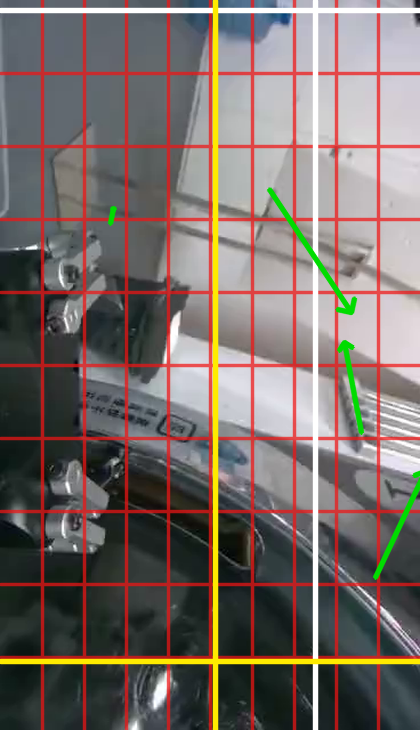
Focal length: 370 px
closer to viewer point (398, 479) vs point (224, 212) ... point (398, 479)
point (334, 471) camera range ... 0.292 metres
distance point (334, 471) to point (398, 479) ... 0.056 metres
